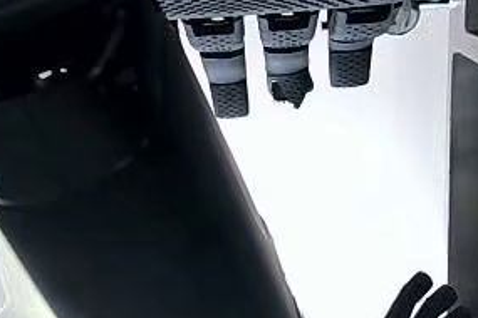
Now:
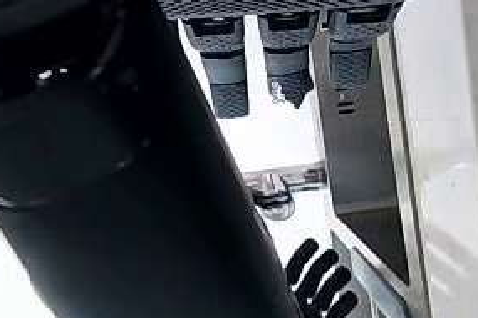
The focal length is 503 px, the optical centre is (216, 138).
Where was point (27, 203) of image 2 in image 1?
on the gripper
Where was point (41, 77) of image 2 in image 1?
on the gripper
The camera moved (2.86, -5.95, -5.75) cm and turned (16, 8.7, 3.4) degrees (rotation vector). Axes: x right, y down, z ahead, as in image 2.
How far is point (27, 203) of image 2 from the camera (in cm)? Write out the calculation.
Match in image 1: it moves with the camera, so can't triangulate
Depth by eye ≈ 5.6 cm
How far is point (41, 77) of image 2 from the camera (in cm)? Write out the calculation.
Match in image 1: it moves with the camera, so can't triangulate
Depth by eye ≈ 5.3 cm
